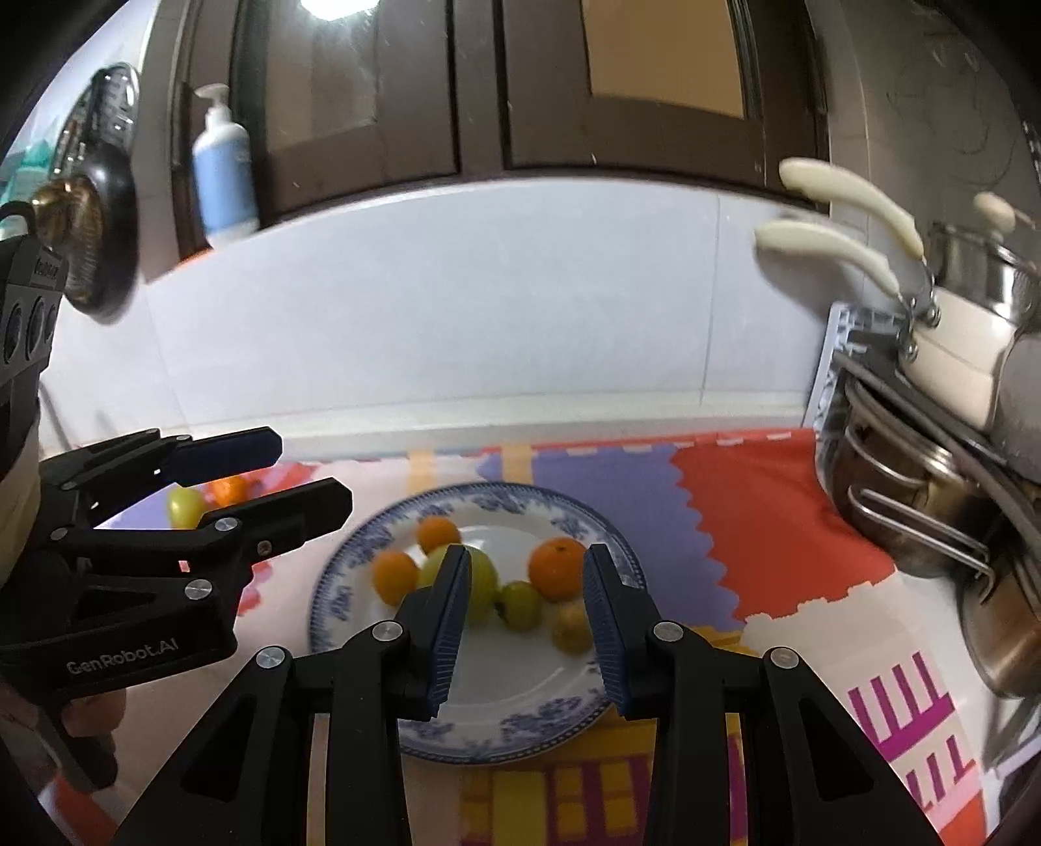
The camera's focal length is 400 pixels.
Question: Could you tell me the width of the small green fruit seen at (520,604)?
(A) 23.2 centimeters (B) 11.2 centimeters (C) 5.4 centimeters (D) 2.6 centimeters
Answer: D

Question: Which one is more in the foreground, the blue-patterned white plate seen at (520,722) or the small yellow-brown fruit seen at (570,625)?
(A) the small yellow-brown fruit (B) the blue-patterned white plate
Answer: B

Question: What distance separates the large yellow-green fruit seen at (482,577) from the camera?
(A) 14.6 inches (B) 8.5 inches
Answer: B

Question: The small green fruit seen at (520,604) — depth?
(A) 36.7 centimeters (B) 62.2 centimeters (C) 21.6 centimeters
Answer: C

